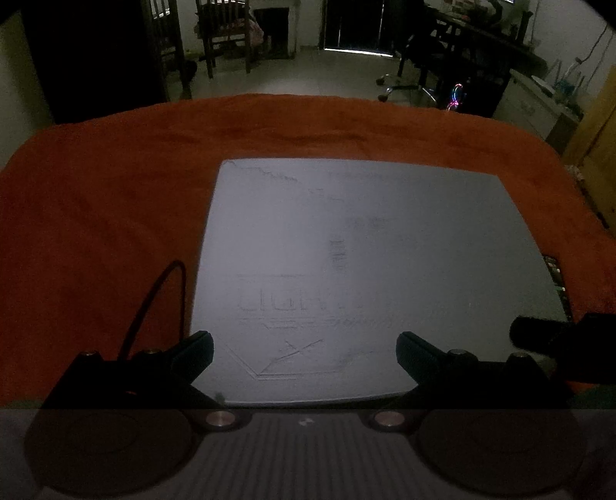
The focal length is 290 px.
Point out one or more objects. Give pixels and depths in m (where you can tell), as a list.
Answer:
- thin black cable (143, 309)
- large grey mat (365, 250): 0.235 m
- cabinet (539, 103)
- office chair (419, 57): 1.252 m
- orange table cover (96, 211): 0.426 m

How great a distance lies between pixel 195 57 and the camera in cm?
197.4

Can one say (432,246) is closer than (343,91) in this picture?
Yes

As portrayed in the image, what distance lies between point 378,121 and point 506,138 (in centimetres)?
43.4

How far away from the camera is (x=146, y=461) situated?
0.040 meters

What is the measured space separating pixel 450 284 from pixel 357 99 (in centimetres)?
63.5

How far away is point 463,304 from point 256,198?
0.207 meters

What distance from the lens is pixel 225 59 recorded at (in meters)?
2.167

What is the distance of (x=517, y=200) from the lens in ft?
1.640

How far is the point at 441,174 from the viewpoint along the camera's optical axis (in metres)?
0.308

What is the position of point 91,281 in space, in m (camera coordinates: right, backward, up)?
(-0.331, -0.350, -0.025)

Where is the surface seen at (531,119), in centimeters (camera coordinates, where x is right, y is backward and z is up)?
(92.8, -78.8, 60.4)

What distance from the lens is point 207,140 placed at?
54.3 cm

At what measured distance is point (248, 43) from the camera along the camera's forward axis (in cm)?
172.5

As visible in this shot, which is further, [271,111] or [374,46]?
[374,46]

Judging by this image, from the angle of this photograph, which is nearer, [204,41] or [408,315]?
[408,315]

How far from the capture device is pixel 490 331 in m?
0.197

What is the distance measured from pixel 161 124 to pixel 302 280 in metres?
0.626
